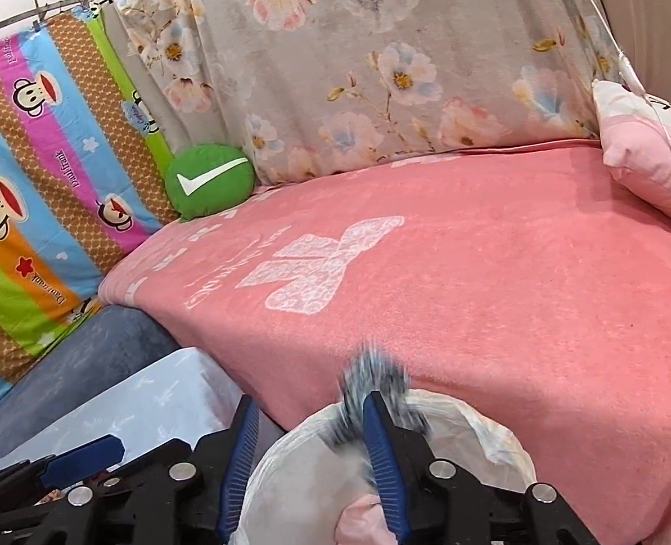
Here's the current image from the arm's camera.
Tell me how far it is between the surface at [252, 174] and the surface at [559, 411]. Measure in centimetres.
127.8 cm

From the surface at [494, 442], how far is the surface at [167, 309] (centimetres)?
64.8 cm

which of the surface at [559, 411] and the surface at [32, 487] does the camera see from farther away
the surface at [559, 411]

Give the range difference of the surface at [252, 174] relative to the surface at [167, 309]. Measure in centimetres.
62.6 cm

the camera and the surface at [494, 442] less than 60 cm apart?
yes

